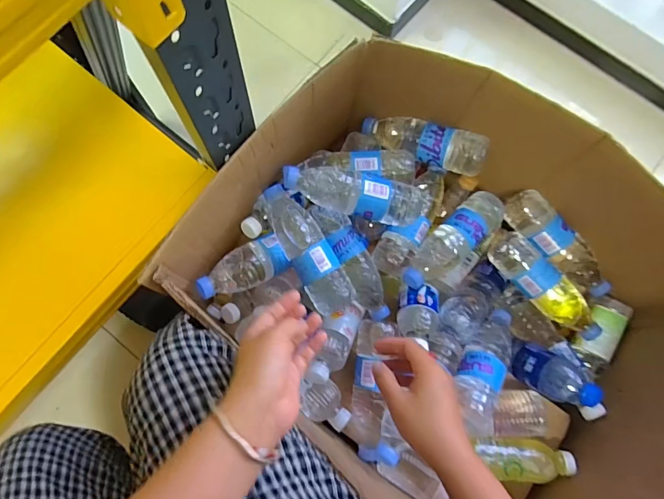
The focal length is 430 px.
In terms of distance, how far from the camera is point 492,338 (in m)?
0.691

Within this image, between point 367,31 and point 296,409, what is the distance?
1.052 metres

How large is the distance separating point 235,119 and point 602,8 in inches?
39.93

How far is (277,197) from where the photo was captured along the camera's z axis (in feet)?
2.176

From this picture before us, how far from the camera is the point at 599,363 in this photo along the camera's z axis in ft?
2.388

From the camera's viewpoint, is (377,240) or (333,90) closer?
(333,90)

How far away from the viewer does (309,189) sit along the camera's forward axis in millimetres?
644

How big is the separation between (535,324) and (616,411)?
0.515ft

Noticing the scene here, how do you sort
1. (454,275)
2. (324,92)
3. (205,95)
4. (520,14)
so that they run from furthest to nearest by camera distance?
(520,14) → (454,275) → (324,92) → (205,95)

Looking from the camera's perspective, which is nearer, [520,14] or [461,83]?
[461,83]

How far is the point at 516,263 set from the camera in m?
0.705

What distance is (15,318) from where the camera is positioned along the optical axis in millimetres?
618

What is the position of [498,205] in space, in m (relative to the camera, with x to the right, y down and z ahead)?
(0.271, -0.072, 0.716)

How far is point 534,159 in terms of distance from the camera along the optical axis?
0.686 meters

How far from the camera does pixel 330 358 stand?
631mm

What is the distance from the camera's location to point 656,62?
1.050 metres

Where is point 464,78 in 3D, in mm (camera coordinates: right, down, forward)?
(184, -239, 610)

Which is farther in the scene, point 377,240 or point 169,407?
point 377,240

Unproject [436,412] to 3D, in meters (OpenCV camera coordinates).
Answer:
(0.094, 0.148, 0.394)

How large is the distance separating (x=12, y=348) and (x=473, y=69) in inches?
30.69

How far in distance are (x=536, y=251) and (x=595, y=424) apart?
0.884 feet

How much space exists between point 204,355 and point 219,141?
251 mm

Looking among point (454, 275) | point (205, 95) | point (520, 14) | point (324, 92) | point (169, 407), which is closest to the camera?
point (169, 407)
